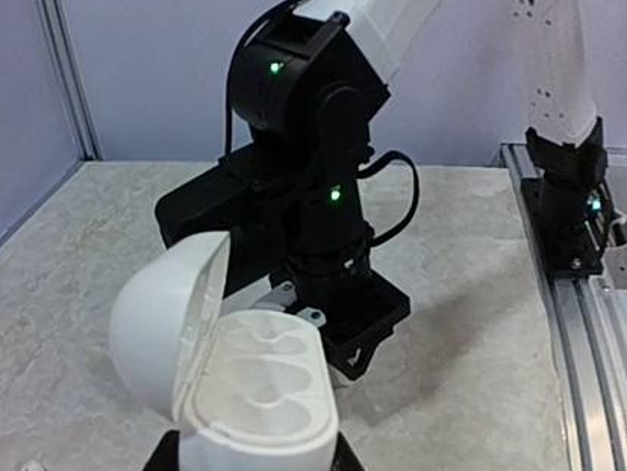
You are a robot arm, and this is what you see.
depth reading for the spot at pixel 586,286	50.8 cm
nearer the camera, the case at 247,415 or the spot at pixel 197,9	the case at 247,415
proximity winner the spot at pixel 394,253 vs the spot at pixel 135,111	the spot at pixel 394,253
more remote of the spot at pixel 64,84 and the spot at pixel 238,447	the spot at pixel 64,84
est. distance the case at 247,415 to the spot at pixel 394,253	52.5 cm
the spot at pixel 368,383 range from camera	44.2 cm
the spot at pixel 135,111 / the spot at pixel 586,286 distance	75.5 cm
